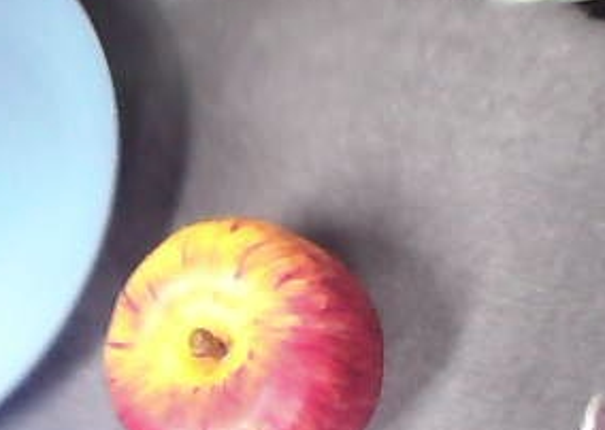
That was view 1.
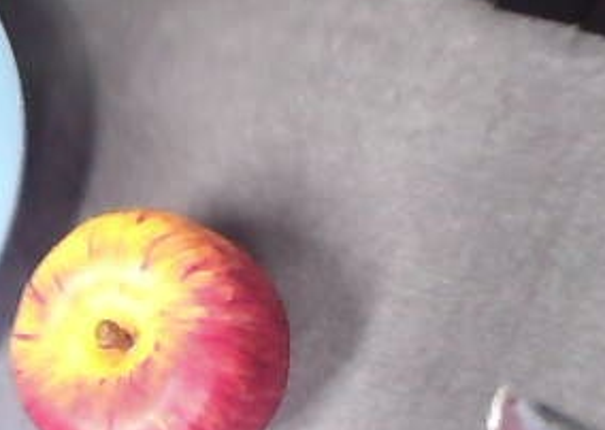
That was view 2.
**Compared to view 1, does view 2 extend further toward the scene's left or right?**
right

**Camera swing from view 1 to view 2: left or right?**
right

